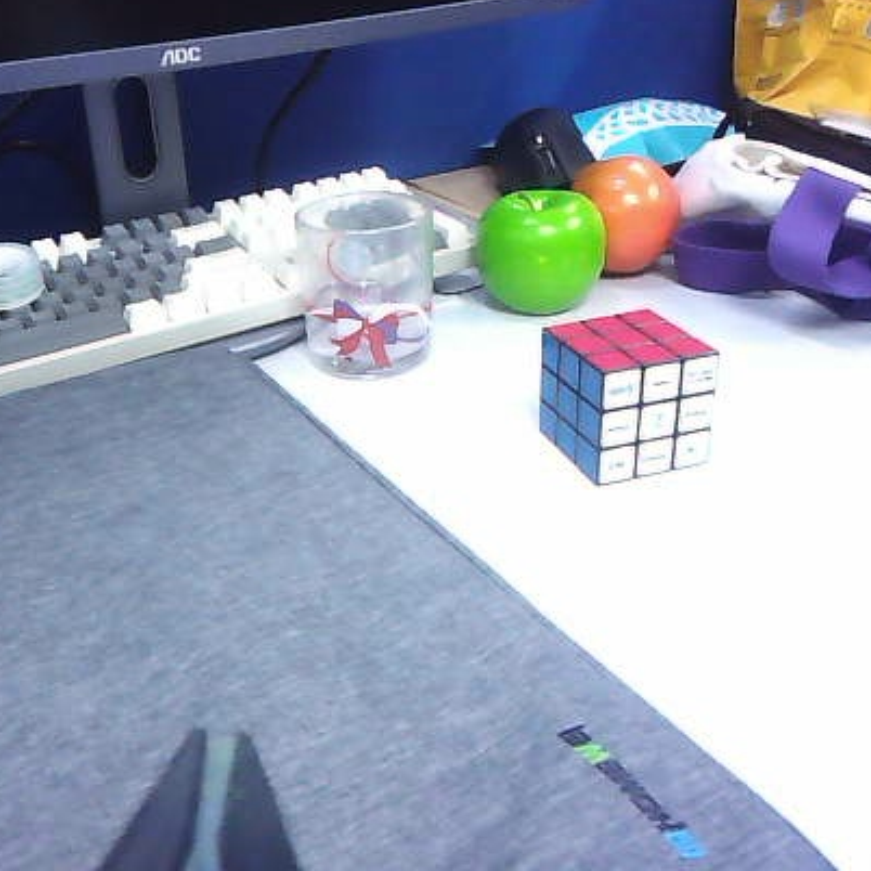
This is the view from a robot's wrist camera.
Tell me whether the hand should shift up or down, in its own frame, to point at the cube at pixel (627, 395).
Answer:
down
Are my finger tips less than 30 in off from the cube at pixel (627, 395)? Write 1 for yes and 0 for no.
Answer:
1
